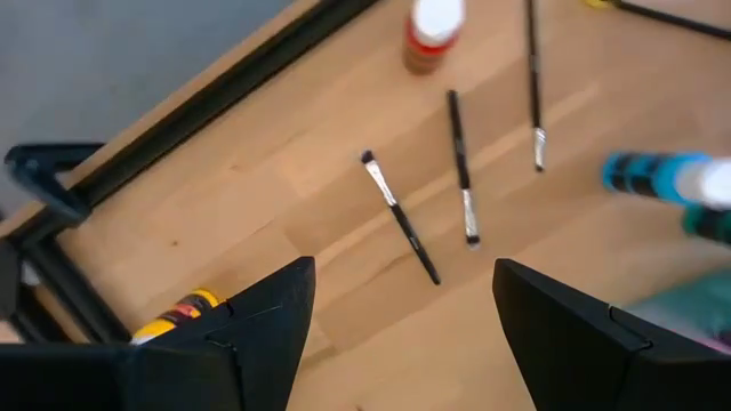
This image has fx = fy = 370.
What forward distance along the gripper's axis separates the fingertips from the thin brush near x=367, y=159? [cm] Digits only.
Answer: 21.2
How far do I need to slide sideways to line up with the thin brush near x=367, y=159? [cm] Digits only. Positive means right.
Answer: -1.2
